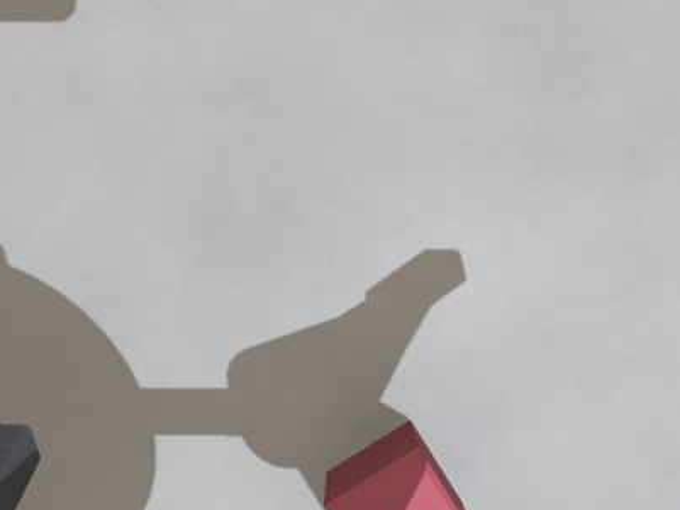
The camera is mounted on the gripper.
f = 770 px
the depth at the spot at (x=358, y=204)?
[A] 19 cm
[B] 71 cm
[C] 138 cm
[D] 37 cm
Answer: A
What's the distance to the spot at (x=373, y=339) from the camera position?
[A] 19 cm
[B] 34 cm
[C] 60 cm
Answer: A
what depth is the spot at (x=187, y=419) at
[A] 34 cm
[B] 19 cm
Answer: B
In the actual world, the spot at (x=78, y=354) is how far from the spot at (x=373, y=339)?
[A] 4 cm
[B] 7 cm
[C] 14 cm
Answer: B
Give me the direct distance from the spot at (x=187, y=419) to the spot at (x=636, y=85).
[A] 8 cm
[B] 5 cm
[C] 14 cm
Answer: C
